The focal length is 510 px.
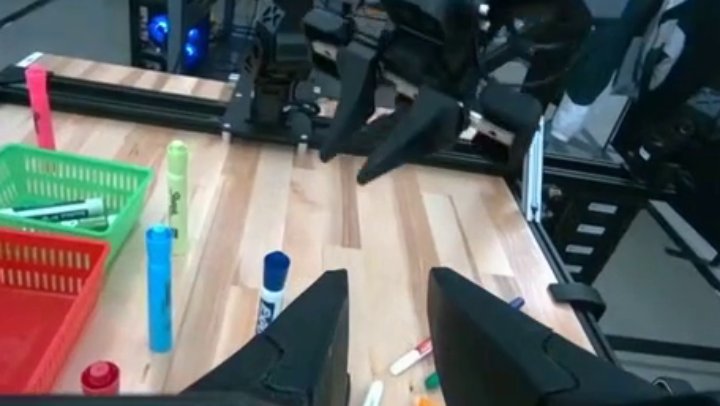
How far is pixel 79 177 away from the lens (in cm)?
51.8

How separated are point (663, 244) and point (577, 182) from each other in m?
1.91

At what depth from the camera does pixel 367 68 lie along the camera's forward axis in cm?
35.8

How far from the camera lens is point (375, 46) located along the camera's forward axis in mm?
364

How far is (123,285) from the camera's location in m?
0.46

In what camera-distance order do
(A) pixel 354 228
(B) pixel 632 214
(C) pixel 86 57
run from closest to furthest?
(A) pixel 354 228 < (B) pixel 632 214 < (C) pixel 86 57

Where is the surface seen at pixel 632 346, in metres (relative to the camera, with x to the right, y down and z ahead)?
(0.928, 0.490, 1.756)

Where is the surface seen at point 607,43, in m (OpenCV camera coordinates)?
(1.053, -0.681, 2.200)

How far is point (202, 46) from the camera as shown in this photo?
2326 millimetres

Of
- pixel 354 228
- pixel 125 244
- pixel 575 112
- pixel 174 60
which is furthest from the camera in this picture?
pixel 575 112

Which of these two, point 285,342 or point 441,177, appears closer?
point 285,342

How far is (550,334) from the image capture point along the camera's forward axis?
75 millimetres

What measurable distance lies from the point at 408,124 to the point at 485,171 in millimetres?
462

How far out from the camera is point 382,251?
0.58 meters

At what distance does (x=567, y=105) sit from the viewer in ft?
7.56

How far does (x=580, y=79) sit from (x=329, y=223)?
6.686 ft

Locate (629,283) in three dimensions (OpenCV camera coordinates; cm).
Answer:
(107.6, 32.2, 206.2)

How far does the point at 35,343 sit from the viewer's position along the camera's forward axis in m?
0.39

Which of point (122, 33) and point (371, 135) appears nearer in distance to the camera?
point (371, 135)

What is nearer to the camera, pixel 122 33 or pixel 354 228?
pixel 354 228

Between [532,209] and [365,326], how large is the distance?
13.28 inches

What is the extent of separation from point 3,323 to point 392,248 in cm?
37.5

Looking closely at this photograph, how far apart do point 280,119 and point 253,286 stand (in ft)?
1.00
